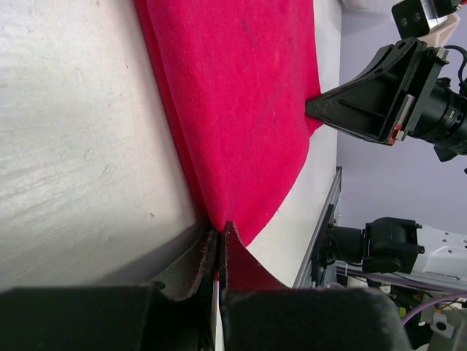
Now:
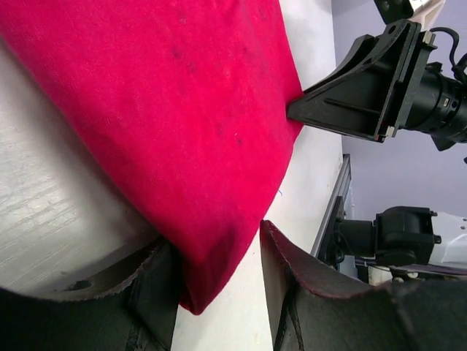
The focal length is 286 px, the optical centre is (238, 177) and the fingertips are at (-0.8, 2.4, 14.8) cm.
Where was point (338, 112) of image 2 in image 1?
[348, 112]
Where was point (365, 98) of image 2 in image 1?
[373, 102]
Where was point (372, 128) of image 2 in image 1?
[377, 130]
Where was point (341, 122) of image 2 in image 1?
[351, 122]
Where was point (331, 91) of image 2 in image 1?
[344, 93]
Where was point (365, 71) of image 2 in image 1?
[376, 79]
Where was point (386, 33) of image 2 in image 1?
[396, 47]
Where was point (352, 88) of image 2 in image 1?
[362, 93]
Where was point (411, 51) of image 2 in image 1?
[416, 66]
